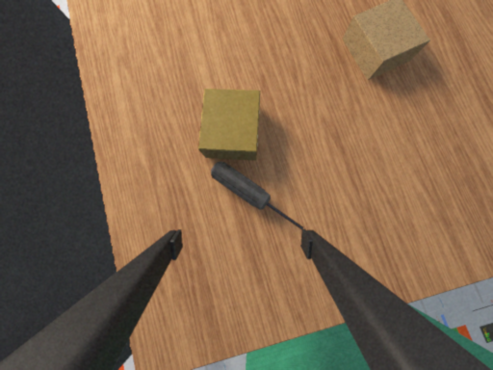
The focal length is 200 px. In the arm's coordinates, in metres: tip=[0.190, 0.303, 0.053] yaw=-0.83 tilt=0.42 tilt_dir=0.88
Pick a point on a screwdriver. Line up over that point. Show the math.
Screwdriver: pixel (245, 188)
Spot straight below the gripper: (247, 228)
Offset right in the image ≈ -0.002 m
Offset up in the image ≈ 0.044 m
Image right, in the arm's axes = (cos(yaw), sin(yaw)) = (cos(-0.83), sin(-0.83)) = (0.675, -0.738)
Image up, in the arm's axes = (-sin(yaw), cos(yaw)) = (0.738, 0.675)
Move = offset right × image right + offset up × image up = -0.002 × (0.675, -0.738) + 0.044 × (0.738, 0.675) = (0.031, 0.031) m
Target = tip + move = (0.190, 0.303) + (0.031, 0.031) = (0.221, 0.334) m
Distance to move = √(0.031² + 0.031²) = 0.044 m
Lined up already (within 0.02 m)? 0.044 ≥ 0.02, so no
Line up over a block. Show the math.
Block: pixel (229, 124)
Spot straight below the gripper: (247, 228)
Offset right in the image ≈ -0.018 m
Offset up in the image ≈ 0.111 m
Image right, in the arm's axes = (cos(yaw), sin(yaw)) = (cos(-0.83), sin(-0.83)) = (0.675, -0.738)
Image up, in the arm's axes = (-sin(yaw), cos(yaw)) = (0.738, 0.675)
Move = offset right × image right + offset up × image up = -0.018 × (0.675, -0.738) + 0.111 × (0.738, 0.675) = (0.070, 0.088) m
Target = tip + move = (0.190, 0.303) + (0.070, 0.088) = (0.260, 0.391) m
Distance to move = √(0.070² + 0.088²) = 0.112 m
Lined up already (within 0.02 m)? 0.112 ≥ 0.02, so no
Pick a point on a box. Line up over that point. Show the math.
Box: pixel (384, 38)
Spot straight below the gripper: (247, 228)
Offset right in the image ≈ 0.158 m
Offset up in the image ≈ 0.212 m
Image right, in the arm's axes = (cos(yaw), sin(yaw)) = (cos(-0.83), sin(-0.83)) = (0.675, -0.738)
Image up, in the arm's axes = (-sin(yaw), cos(yaw)) = (0.738, 0.675)
Move = offset right × image right + offset up × image up = 0.158 × (0.675, -0.738) + 0.212 × (0.738, 0.675) = (0.263, 0.026) m
Target = tip + move = (0.190, 0.303) + (0.263, 0.026) = (0.453, 0.329) m
Distance to move = √(0.263² + 0.026²) = 0.264 m
Lined up already (within 0.02 m)? 0.264 ≥ 0.02, so no
